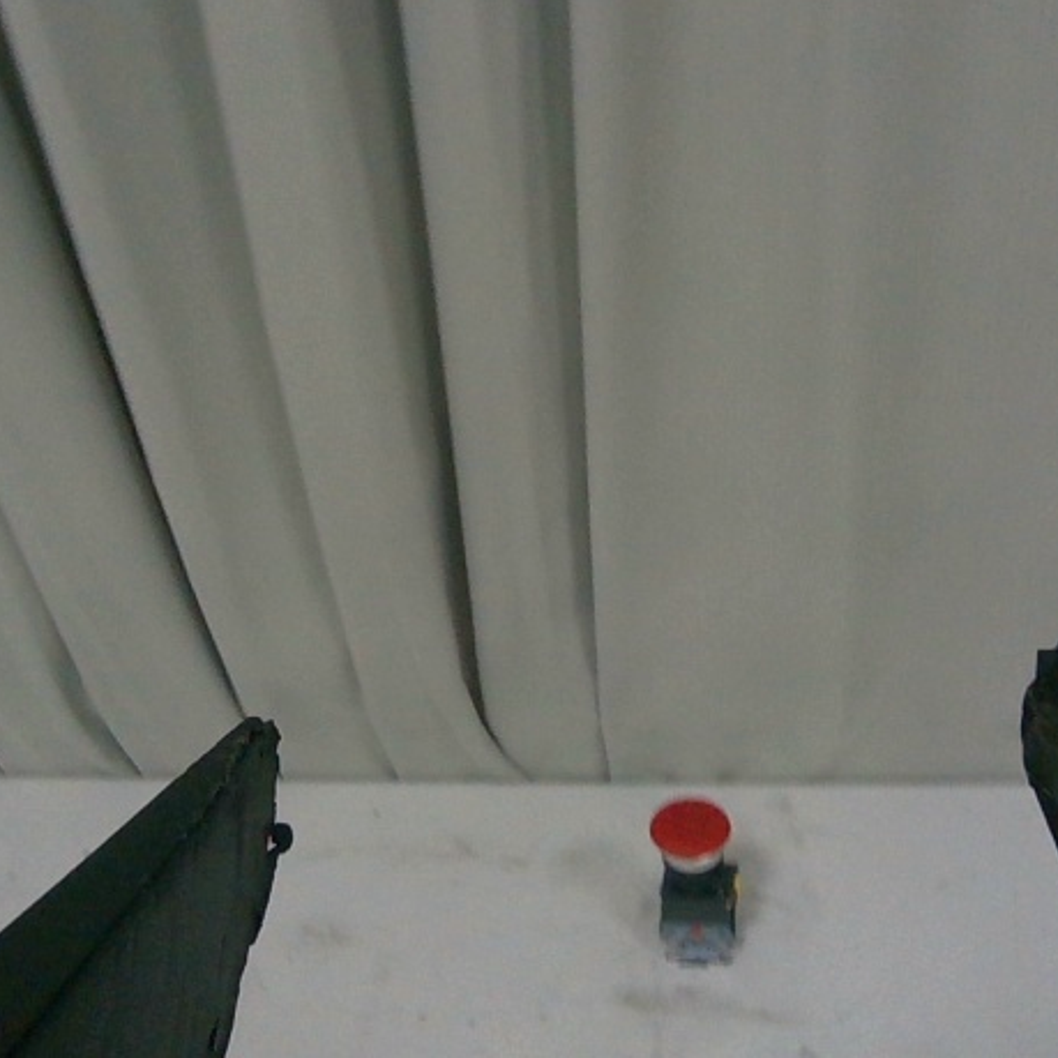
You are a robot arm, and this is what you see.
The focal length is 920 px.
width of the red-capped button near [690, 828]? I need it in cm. 3.6 cm
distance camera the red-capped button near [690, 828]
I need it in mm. 431 mm
